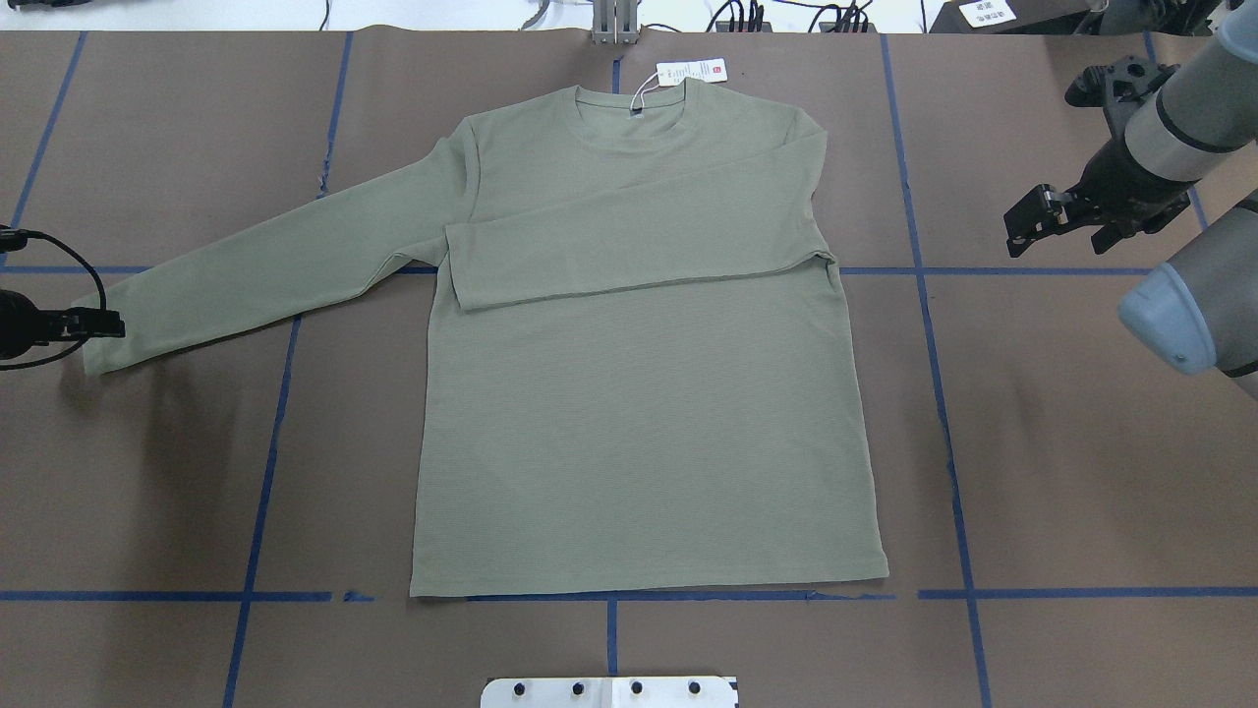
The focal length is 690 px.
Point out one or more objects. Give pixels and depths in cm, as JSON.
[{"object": "aluminium frame post", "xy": [612, 22], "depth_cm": 98.9}, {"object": "white paper hang tag", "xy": [710, 69], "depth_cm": 101.8}]
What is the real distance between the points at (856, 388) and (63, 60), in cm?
123.1
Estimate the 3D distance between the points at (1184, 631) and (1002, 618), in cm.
20.2
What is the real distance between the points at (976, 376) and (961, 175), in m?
0.294
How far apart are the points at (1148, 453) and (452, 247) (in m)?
0.890
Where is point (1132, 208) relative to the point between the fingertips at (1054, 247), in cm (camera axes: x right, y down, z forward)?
-1.3, -1.3, -13.3
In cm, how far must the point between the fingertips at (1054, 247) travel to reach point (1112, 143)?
15.9
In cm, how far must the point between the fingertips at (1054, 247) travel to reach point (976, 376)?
18.8
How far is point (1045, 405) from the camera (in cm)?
84.1
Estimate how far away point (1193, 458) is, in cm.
82.2
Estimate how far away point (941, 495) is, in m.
0.796
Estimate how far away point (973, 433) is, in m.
0.824
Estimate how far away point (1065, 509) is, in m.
0.794
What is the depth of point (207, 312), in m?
0.869
